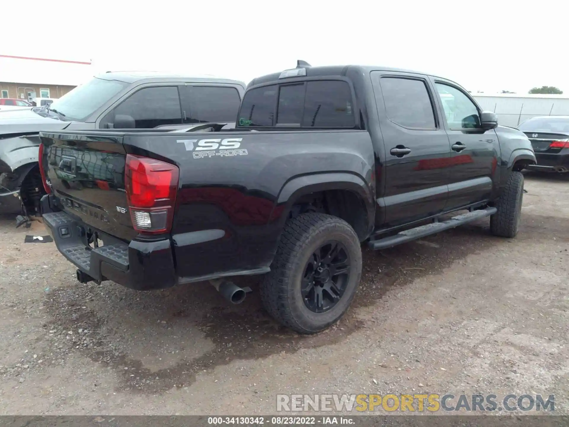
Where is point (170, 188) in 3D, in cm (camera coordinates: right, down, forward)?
(-62, -14, 239)

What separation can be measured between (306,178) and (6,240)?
4.14m

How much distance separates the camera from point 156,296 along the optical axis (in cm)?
388

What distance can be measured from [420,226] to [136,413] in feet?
9.93

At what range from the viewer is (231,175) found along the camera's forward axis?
2602 mm

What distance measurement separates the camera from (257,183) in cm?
270

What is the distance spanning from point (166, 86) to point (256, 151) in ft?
11.6

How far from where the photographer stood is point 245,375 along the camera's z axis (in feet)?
9.14

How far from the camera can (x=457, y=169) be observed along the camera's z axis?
436 cm

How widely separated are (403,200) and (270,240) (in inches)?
59.5

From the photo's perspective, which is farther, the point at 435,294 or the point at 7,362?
the point at 435,294

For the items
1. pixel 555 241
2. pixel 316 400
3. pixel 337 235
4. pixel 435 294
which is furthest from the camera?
pixel 555 241

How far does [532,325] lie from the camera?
3436 millimetres

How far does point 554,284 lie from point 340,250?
93.8 inches

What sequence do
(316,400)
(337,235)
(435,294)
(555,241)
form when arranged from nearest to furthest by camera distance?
(316,400)
(337,235)
(435,294)
(555,241)

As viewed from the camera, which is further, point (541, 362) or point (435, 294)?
point (435, 294)

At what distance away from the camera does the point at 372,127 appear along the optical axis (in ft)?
11.5

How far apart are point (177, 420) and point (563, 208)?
752 centimetres

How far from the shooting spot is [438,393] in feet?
8.59

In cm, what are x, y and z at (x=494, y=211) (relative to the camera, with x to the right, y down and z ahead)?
(253, -2, 527)

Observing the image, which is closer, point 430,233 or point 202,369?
point 202,369

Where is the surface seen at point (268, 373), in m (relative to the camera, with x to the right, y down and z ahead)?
(-0.10, 1.02, 2.80)

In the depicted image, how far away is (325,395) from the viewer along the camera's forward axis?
260cm
